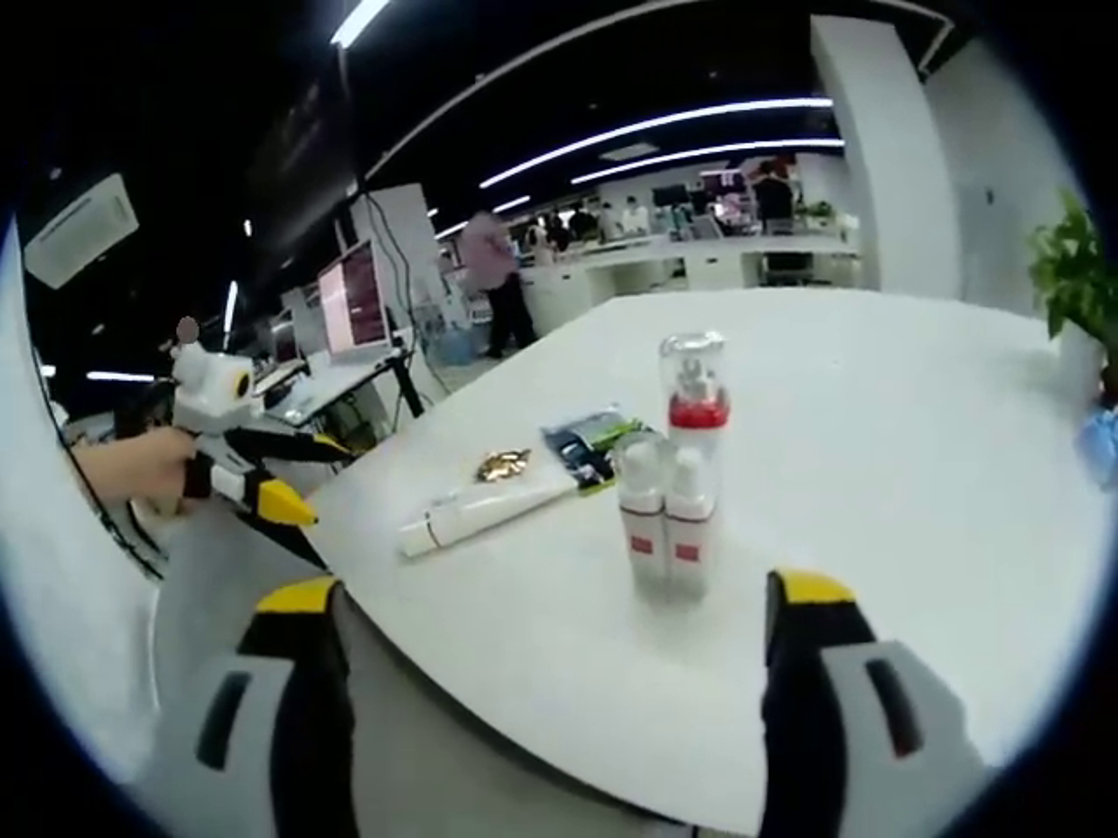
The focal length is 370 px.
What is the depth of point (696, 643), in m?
0.19
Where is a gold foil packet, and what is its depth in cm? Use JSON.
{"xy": [507, 463], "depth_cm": 45.9}
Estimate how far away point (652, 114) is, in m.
3.29
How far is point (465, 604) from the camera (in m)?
0.27
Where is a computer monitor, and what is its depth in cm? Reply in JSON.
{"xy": [355, 313], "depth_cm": 69.7}
